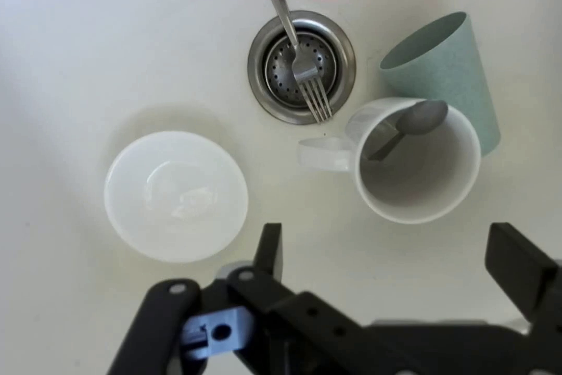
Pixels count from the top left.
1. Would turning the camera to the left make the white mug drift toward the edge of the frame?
yes
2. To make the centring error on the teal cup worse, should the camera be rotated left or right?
left
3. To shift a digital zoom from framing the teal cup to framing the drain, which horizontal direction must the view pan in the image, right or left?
left
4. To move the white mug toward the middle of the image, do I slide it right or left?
left
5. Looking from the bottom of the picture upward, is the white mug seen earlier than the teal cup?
yes
